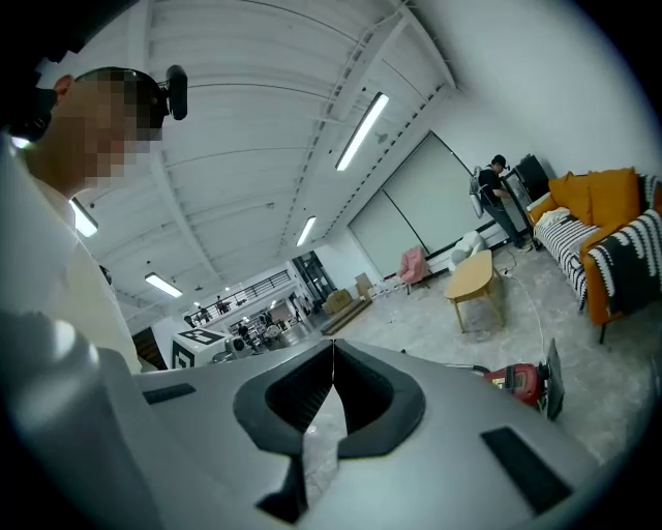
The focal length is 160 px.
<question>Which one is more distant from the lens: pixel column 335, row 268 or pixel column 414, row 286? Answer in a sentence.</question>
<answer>Comparing how far pixel column 335, row 268 and pixel column 414, row 286 are from the camera, the farther is pixel column 335, row 268.</answer>
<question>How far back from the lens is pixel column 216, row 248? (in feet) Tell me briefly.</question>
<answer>The scene depth at pixel column 216, row 248 is 8.6 feet.</answer>
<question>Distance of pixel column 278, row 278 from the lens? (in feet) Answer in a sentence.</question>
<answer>From the viewpoint of this photo, pixel column 278, row 278 is 17.3 feet away.</answer>
